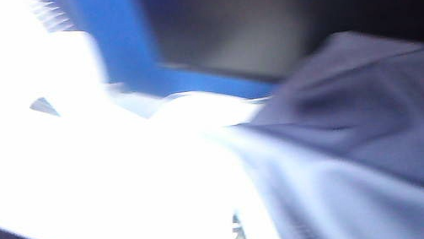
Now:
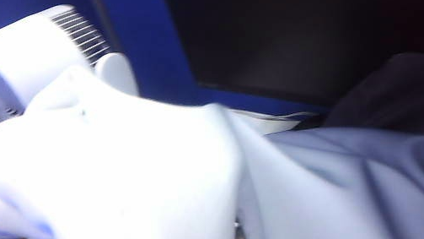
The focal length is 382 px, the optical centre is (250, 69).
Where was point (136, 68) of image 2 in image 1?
[100, 49]
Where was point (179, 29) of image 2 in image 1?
[141, 6]
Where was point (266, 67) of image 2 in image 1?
[232, 46]
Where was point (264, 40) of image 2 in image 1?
[230, 18]
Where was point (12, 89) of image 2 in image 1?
out of view
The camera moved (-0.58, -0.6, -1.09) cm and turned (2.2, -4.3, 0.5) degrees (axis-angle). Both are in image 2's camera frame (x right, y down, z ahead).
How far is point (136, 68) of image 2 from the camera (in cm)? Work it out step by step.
In image 1: (100, 49)
Lens distortion: small
Corrected for the turn = (100, 49) rotated by (-2.2, 4.3, -0.5) degrees = (132, 65)
Shift in x = 132 - 136 = -4 px, too small to triangulate
Depth ~ 85.0 cm
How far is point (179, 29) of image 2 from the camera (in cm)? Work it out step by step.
In image 1: (141, 6)
Lens distortion: small
Corrected for the turn = (141, 6) rotated by (-2.2, 4.3, -0.5) degrees = (171, 23)
Shift in x = 171 - 179 = -8 px, too small to triangulate
Depth ~ 45.5 cm
